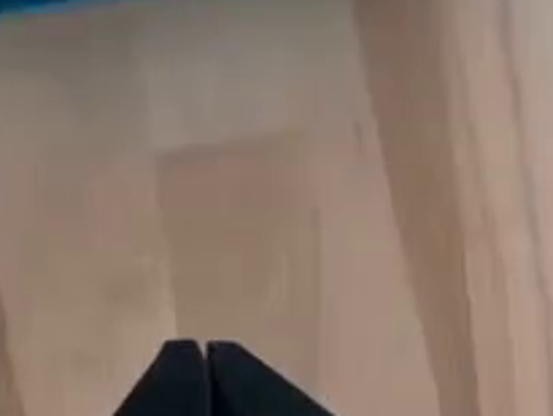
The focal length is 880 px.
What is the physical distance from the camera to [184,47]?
232 mm

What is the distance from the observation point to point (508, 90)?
0.909 ft

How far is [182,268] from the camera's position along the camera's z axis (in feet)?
0.771

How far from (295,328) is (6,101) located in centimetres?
10.2

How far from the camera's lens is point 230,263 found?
0.241 m

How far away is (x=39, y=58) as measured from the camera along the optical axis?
216 millimetres

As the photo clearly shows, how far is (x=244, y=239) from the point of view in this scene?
0.242 metres

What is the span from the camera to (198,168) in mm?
236

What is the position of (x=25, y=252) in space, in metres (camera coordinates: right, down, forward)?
(-0.064, 0.011, 0.217)

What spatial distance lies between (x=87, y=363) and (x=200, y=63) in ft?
0.279

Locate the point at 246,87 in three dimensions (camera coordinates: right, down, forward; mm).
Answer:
(-9, -32, 240)

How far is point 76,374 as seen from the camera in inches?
8.83

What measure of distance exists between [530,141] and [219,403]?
0.215 m

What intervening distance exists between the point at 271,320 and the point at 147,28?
0.087 meters

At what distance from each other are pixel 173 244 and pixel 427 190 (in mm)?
79

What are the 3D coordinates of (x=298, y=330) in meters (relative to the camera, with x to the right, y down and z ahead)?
(0.005, 0.035, 0.251)

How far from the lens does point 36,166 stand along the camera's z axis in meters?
0.217

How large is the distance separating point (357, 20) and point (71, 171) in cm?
9.2
